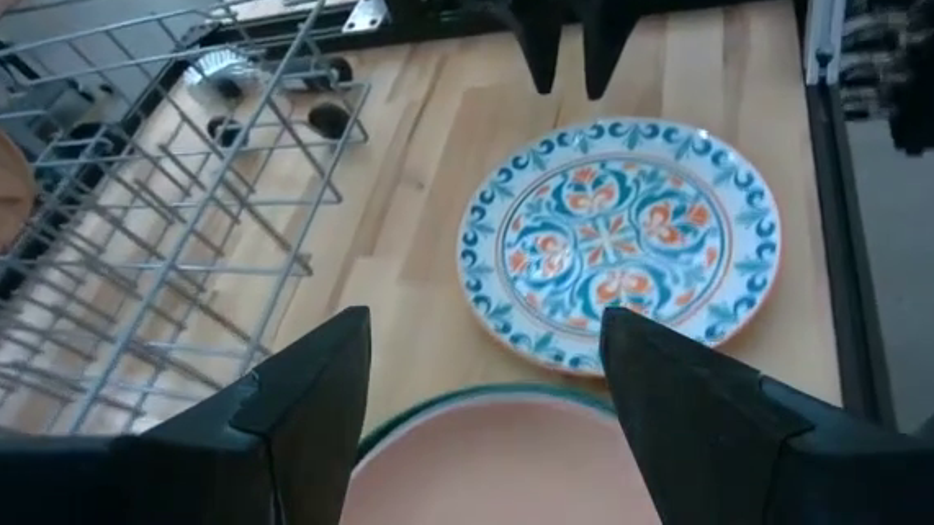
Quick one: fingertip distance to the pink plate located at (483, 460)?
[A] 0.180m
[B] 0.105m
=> A
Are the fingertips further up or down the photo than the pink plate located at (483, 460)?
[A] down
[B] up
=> B
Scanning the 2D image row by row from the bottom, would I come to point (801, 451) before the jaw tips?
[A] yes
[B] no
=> A
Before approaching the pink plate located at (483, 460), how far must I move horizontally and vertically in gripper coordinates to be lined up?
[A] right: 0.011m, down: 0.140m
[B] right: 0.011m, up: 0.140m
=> A
